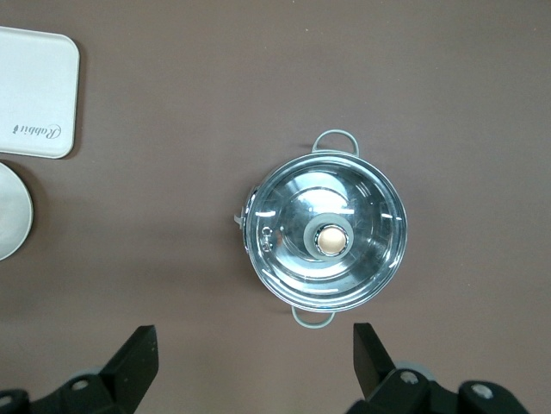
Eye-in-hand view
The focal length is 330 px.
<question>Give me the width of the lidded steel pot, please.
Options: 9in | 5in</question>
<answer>9in</answer>
